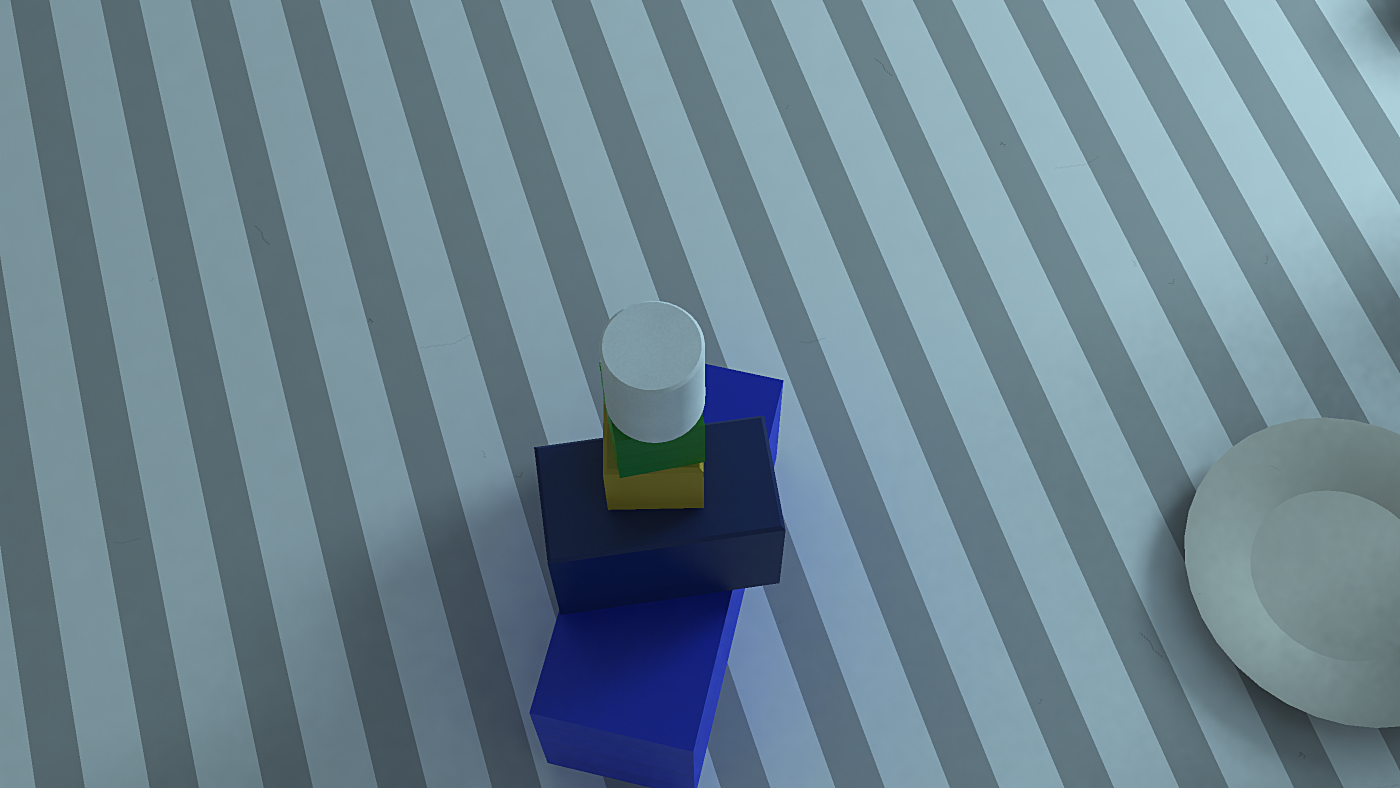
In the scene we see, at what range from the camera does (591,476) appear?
59.8 centimetres

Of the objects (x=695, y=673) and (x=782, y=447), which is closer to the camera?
(x=695, y=673)

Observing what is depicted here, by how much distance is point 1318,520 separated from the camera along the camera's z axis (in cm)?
73.2

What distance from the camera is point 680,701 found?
621 millimetres

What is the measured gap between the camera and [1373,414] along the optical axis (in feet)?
2.49

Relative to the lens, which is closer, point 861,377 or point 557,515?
point 557,515

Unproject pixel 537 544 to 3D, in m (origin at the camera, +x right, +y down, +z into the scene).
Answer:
(-0.072, 0.067, 0.733)

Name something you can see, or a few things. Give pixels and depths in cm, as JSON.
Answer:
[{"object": "cylinder", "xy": [653, 371], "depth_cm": 50.3}]

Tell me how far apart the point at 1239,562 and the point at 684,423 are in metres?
0.32

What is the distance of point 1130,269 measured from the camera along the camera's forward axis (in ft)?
2.61

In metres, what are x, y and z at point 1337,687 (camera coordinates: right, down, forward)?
(0.268, 0.123, 0.691)

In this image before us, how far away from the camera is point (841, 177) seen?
818 mm

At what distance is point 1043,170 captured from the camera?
82.0 centimetres

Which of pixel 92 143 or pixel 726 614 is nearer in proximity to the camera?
pixel 726 614

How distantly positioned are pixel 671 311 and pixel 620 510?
0.11 metres

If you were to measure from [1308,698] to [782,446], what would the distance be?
0.816ft

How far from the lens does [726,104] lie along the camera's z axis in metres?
0.84

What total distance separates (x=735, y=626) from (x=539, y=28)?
342mm
